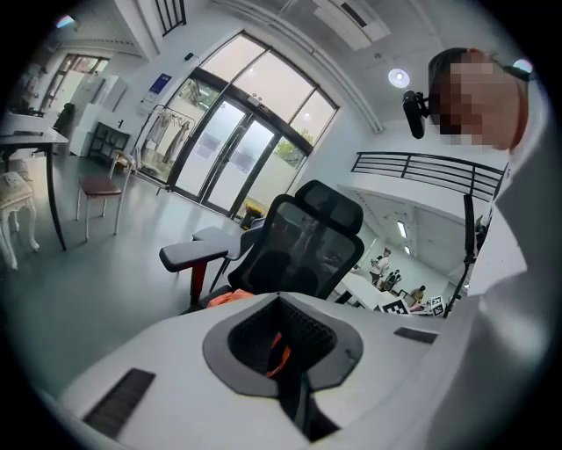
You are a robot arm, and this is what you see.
(1) Given the chair near column 299, row 242 and pixel column 250, row 209, return the one closer to the camera.
Solution: the chair near column 299, row 242
(2) Distance of the chair near column 299, row 242 relative to pixel column 250, row 209?
Solution: 2.54 m
(3) Along the camera's depth axis, how much farther is pixel column 354, row 157 than pixel column 212, row 231?
Solution: 2.43 m
(4) How far from the camera would you say pixel column 219, row 157 is?
Solution: 2.61 m
